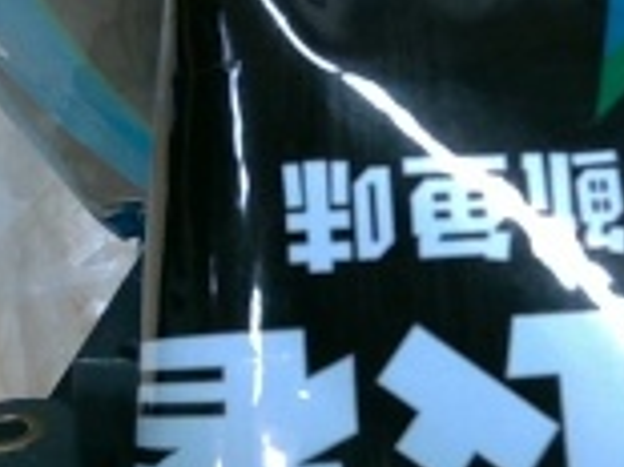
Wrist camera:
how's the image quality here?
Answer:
Blurry, with bright glare streaks
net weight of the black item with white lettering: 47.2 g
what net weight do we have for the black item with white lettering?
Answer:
47.2 g
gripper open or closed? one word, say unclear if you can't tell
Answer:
Unclear
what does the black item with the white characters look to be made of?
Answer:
It looks like shiny, creased plastic film.
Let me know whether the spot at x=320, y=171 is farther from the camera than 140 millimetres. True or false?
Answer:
false
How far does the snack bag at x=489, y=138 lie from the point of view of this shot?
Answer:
64 millimetres
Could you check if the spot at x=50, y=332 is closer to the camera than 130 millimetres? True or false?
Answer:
false
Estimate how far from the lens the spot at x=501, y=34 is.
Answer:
65 millimetres
